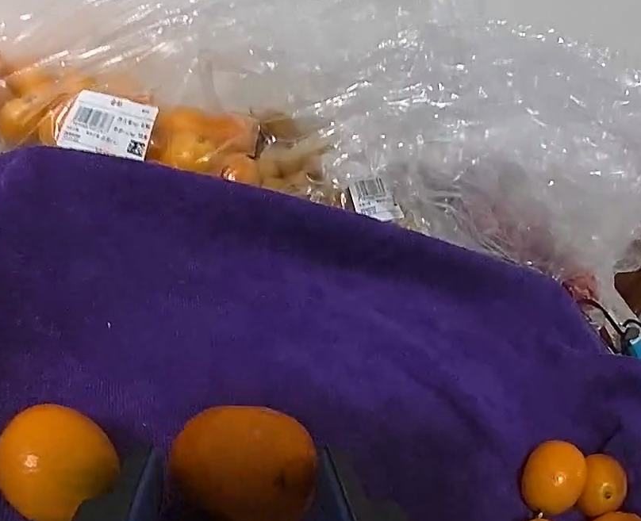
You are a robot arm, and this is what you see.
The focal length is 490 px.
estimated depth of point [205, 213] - 0.216 m
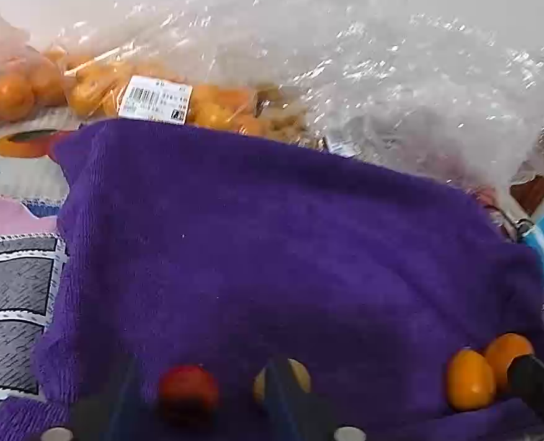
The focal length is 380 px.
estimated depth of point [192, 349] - 0.162 m
